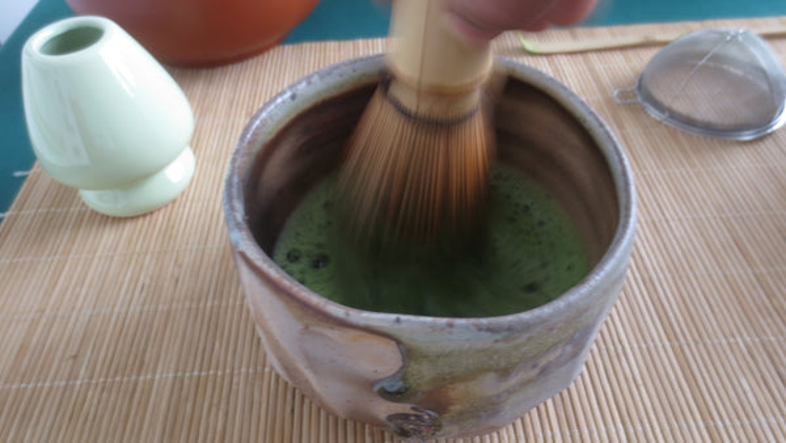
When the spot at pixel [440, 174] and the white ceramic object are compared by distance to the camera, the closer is the spot at pixel [440, 174].
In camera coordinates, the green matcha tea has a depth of 23.2 centimeters.
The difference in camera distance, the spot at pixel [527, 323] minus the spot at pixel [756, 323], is -8.1 centimeters.
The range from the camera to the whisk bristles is 20.8 centimeters.
